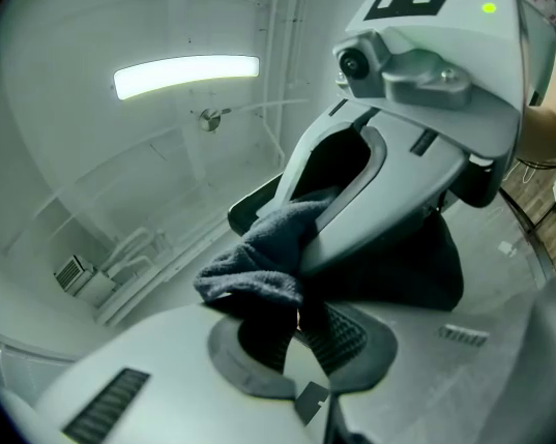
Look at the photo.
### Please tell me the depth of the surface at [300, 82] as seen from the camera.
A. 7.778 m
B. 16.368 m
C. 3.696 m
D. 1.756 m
D. 1.756 m

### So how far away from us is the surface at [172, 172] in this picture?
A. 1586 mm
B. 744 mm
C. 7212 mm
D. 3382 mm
A. 1586 mm

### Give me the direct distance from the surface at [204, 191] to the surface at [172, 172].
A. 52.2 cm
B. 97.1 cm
A. 52.2 cm

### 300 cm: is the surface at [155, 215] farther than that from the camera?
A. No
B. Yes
A. No

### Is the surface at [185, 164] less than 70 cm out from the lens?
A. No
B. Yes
A. No

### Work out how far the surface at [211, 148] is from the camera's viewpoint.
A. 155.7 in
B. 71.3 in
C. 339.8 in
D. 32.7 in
B. 71.3 in

